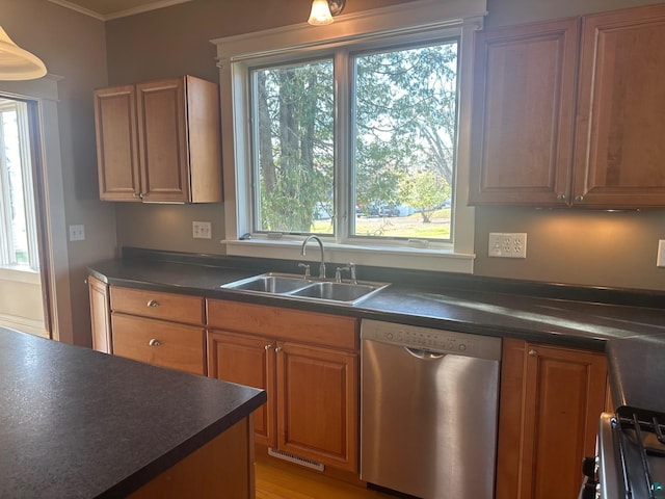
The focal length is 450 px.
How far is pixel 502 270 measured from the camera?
2.22m

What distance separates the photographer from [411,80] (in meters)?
2.42

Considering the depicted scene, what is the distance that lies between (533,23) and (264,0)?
159 cm

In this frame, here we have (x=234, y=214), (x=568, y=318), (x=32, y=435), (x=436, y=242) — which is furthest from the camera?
(x=234, y=214)

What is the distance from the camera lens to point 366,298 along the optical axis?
2102 millimetres

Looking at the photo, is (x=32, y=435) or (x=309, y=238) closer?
(x=32, y=435)

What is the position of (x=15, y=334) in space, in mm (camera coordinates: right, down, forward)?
(-1056, 282, 1512)

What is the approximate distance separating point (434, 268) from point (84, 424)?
5.87 feet

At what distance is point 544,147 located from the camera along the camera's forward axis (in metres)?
1.80

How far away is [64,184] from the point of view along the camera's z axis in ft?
10.1

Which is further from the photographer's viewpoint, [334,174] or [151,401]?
[334,174]

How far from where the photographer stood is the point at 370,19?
2371 millimetres

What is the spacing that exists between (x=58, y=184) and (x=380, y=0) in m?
2.34

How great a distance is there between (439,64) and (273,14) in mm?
1029

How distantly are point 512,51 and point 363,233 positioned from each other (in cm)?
122

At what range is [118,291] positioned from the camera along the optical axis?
8.61 feet

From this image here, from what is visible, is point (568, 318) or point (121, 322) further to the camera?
point (121, 322)

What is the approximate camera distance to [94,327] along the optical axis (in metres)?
3.00

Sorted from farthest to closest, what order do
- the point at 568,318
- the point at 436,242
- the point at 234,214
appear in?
1. the point at 234,214
2. the point at 436,242
3. the point at 568,318

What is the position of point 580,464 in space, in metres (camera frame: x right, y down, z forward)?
(0.89, 0.77, 1.63)

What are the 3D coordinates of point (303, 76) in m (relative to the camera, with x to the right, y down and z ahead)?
(-0.17, -1.04, 2.72)

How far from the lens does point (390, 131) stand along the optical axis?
2.50m

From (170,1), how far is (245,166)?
1186 mm
